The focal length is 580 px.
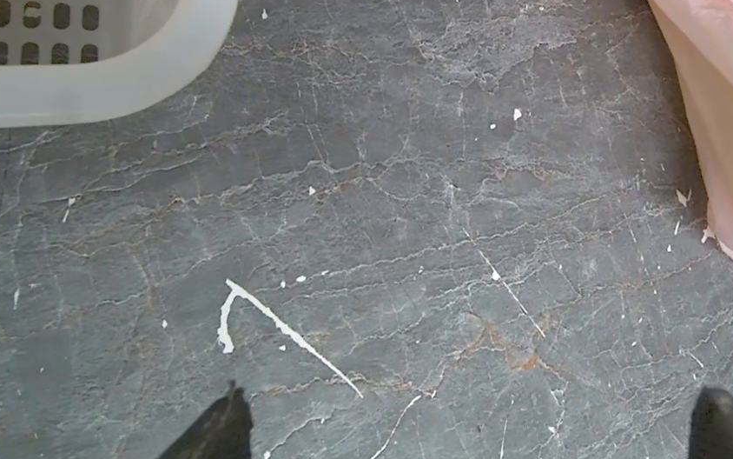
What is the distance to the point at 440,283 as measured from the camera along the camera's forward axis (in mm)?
272

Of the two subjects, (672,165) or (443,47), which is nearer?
(443,47)

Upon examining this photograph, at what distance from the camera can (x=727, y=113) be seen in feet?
0.793

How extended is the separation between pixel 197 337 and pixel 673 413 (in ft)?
0.742

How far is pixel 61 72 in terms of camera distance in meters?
0.148

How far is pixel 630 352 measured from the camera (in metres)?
0.291

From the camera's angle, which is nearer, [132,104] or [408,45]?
[132,104]

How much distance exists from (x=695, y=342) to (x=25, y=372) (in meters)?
0.295

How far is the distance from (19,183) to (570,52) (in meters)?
0.258

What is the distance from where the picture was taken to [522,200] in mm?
287

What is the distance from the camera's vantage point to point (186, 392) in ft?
0.805

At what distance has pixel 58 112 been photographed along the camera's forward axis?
0.146 metres

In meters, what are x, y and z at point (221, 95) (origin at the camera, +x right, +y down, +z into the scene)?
(-0.061, -0.056, 0.259)

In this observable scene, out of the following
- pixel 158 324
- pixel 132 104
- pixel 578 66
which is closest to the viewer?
pixel 132 104

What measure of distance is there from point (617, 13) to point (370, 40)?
158 mm

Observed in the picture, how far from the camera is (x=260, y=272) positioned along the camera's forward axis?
0.255 metres

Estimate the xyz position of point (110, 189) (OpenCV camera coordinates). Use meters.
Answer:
(-0.095, -0.018, 0.246)

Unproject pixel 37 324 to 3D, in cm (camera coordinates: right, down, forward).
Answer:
(-11.1, 2.7, 23.7)

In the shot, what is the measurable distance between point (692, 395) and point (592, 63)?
6.77 inches

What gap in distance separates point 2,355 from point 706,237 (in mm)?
324

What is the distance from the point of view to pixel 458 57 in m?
0.287

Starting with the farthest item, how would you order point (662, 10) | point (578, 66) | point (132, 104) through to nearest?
point (578, 66) > point (662, 10) > point (132, 104)
